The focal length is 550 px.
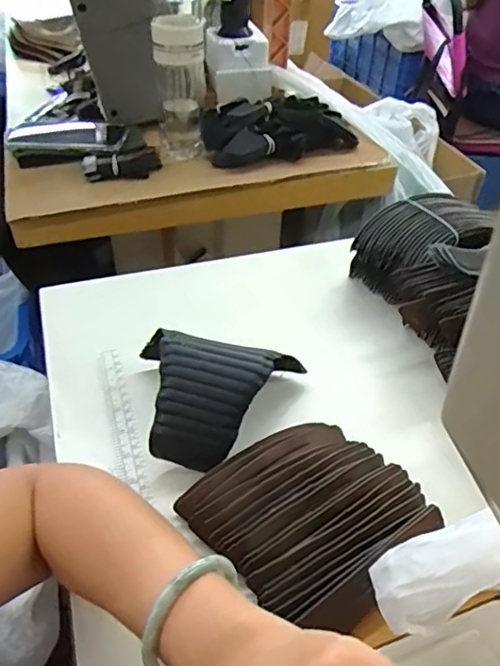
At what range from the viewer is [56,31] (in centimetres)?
106.1

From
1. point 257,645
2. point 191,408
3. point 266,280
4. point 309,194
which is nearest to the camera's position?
point 257,645

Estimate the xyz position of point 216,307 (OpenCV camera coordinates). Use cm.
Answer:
(-4.3, -3.3, 70.2)

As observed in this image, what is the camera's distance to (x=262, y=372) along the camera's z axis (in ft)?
1.47

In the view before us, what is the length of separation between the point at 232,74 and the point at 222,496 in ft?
2.23

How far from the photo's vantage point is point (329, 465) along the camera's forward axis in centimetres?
42.1

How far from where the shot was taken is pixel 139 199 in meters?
0.70

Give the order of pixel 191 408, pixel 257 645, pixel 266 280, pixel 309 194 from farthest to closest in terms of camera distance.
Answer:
1. pixel 309 194
2. pixel 266 280
3. pixel 191 408
4. pixel 257 645

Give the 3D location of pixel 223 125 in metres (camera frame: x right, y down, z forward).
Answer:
(-0.037, -0.282, 0.742)

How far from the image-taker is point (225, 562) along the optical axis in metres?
0.28

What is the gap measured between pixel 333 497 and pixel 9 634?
11.20 inches

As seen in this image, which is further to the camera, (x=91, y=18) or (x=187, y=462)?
(x=91, y=18)

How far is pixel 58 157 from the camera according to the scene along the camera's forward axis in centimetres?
75.2

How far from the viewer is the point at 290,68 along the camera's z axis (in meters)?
0.92

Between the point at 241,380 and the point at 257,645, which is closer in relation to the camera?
the point at 257,645

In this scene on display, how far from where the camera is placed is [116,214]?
2.305 ft

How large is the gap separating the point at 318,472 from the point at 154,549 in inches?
6.09

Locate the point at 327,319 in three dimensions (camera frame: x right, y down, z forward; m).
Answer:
(0.084, -0.015, 0.586)

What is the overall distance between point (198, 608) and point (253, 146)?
0.63 meters

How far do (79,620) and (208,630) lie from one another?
0.448 ft

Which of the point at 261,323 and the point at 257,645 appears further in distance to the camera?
the point at 261,323

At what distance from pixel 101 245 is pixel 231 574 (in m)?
0.72

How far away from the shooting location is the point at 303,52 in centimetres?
258.7
